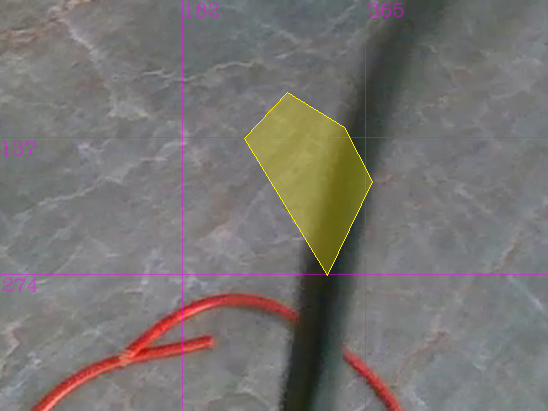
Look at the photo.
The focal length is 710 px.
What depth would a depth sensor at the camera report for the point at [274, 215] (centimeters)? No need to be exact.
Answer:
25 cm
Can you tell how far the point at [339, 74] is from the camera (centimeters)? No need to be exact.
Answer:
29 cm
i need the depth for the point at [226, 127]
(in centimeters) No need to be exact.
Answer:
26 cm
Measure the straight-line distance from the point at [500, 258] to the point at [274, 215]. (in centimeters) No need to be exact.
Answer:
10 cm
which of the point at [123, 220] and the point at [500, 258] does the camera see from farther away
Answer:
The point at [500, 258]
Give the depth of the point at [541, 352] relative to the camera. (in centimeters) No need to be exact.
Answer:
28 cm
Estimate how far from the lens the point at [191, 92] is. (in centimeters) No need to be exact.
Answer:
25 cm
